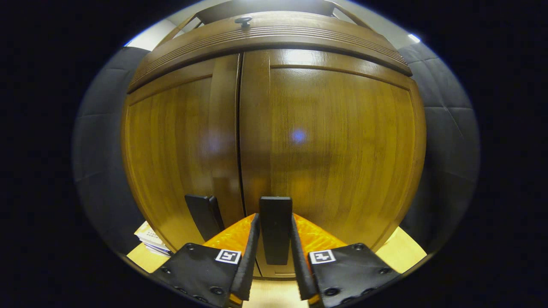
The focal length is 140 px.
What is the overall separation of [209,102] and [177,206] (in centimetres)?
17.9

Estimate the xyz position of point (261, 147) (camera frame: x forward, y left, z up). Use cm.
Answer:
(13.8, 1.3, 1.1)

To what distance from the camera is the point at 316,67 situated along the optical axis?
11.6 centimetres

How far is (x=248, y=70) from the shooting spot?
121 millimetres

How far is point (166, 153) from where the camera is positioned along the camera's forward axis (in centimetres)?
14.4

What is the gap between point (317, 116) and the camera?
0.420 ft

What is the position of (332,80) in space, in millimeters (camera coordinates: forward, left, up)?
(118, -63, 96)

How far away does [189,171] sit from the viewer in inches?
5.77

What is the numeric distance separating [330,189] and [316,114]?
94mm

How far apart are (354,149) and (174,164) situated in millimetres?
222

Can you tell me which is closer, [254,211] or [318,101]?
[318,101]

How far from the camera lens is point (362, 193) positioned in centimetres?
14.2

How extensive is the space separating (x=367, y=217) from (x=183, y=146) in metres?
0.272

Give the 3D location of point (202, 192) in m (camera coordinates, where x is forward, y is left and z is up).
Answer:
(0.152, 0.092, -0.050)

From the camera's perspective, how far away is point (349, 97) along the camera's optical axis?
0.394 ft

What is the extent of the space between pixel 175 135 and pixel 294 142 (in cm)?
14.7

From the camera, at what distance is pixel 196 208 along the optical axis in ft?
0.410

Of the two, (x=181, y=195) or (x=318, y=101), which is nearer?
(x=318, y=101)

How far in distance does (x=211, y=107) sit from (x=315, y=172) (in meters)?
0.138

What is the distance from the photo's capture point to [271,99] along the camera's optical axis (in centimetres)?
12.7
